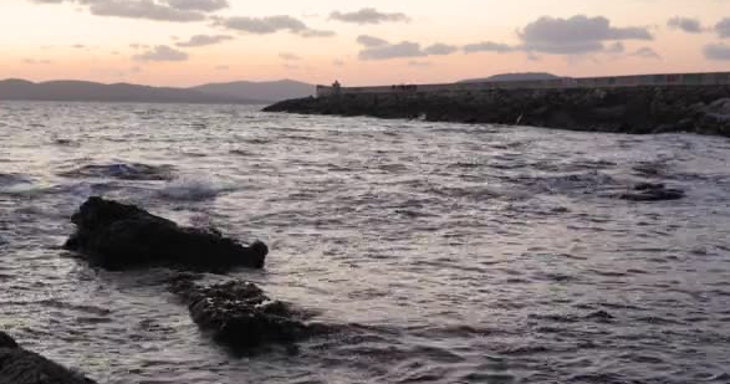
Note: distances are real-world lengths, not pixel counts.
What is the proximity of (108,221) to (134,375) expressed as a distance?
5.52 metres

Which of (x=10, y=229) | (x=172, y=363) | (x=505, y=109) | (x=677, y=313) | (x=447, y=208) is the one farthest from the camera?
(x=505, y=109)

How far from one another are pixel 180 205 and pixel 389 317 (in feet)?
31.2

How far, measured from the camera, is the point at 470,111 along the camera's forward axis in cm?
7585

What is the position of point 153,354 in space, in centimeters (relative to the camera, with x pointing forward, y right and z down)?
(662, -182, 140)

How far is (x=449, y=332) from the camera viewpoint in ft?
24.4

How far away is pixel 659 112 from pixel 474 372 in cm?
4892

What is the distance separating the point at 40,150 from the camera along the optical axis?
29.9 m

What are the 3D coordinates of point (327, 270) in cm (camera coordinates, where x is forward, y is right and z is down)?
(1029, -50, 105)

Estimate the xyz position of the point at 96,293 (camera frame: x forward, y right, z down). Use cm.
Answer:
(881, -308, 117)

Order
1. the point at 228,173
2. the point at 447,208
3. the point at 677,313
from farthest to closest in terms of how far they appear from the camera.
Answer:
the point at 228,173, the point at 447,208, the point at 677,313

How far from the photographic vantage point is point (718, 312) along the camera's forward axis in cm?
813

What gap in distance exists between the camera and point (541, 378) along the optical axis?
6.14m

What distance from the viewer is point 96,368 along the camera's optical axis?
624 centimetres

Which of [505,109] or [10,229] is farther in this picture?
[505,109]

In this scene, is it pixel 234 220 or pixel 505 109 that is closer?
pixel 234 220

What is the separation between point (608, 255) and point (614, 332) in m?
4.12

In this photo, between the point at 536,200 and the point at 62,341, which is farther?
the point at 536,200

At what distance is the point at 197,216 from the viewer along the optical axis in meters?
14.9

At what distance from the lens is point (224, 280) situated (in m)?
9.53

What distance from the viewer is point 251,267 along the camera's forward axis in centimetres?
1036

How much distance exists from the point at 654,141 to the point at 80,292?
3605 cm

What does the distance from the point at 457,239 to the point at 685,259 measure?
3.54m
